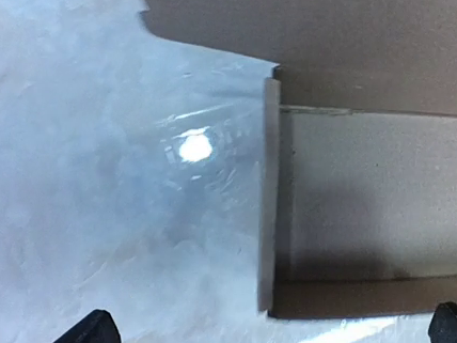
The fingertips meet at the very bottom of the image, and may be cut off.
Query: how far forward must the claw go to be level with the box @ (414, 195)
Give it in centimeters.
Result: 9.7 centimetres.
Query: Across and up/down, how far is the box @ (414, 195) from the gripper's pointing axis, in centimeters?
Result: 7.8 centimetres to the right / 2.1 centimetres down.
